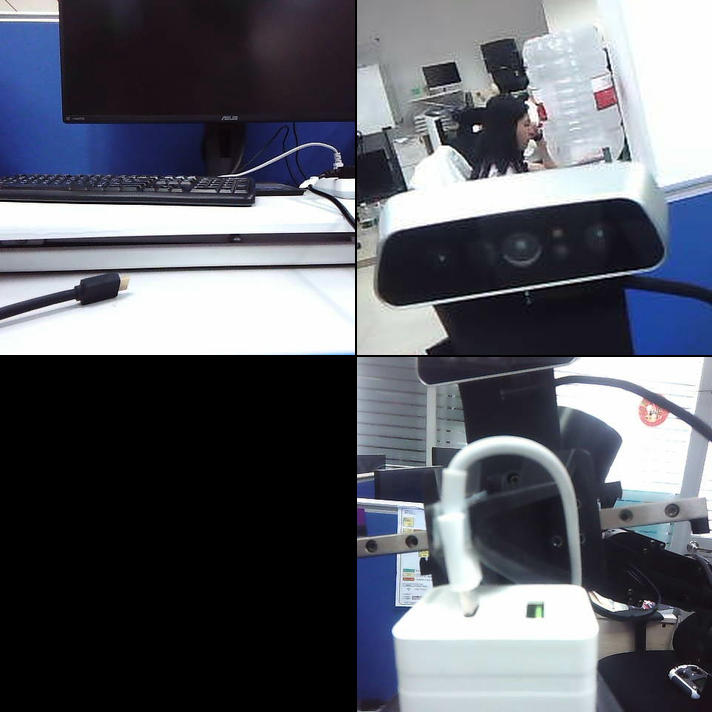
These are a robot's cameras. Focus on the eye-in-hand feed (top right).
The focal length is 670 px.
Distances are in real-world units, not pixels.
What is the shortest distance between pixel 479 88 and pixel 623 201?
5362 mm

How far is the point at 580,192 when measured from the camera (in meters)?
0.167

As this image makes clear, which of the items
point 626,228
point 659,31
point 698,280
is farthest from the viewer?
point 659,31

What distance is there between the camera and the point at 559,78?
185.5 cm

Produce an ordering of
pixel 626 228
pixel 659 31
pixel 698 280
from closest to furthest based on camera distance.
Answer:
pixel 626 228, pixel 698 280, pixel 659 31

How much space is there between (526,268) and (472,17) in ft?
17.876

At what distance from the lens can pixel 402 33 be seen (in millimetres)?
5410

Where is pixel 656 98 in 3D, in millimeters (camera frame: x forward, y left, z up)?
(1656, -301, 196)

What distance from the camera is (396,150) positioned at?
17.245 feet

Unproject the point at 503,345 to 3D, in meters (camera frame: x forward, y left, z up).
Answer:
(0.191, 0.009, -0.047)

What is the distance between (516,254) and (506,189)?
1.7 centimetres

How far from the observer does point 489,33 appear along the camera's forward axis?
544.7 cm

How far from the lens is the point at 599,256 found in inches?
6.59

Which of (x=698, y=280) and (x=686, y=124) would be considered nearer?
(x=698, y=280)

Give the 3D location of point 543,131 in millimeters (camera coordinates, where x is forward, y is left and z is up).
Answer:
(1913, -25, 129)

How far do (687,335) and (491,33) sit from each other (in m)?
4.934

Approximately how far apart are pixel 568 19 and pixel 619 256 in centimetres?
525.6

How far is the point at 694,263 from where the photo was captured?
0.709 metres

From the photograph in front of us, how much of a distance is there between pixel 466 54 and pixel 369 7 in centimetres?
77.0

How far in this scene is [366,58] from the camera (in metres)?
5.408

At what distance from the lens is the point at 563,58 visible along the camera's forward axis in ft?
6.029

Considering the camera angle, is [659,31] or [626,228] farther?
[659,31]

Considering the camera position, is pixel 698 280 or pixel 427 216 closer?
pixel 427 216
